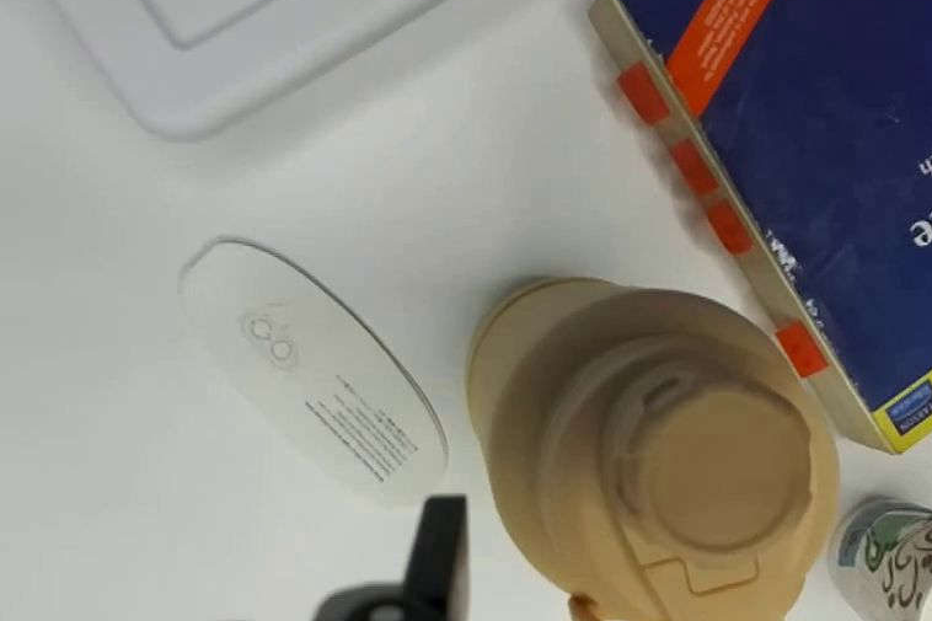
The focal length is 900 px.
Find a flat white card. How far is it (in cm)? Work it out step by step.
Location: (310, 369)
Opposite edges: (268, 420), (364, 323)
Size in the image = √((364 − 268)² + (420 − 323)²) = 136 px
True size ≈ 6.5 cm
Distance from the camera = focal length × true size ÷ size in the image = 900 × 6.5 ÷ 136 = 43.0 cm
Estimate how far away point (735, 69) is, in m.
0.38
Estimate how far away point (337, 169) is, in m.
0.41
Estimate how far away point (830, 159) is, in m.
0.39
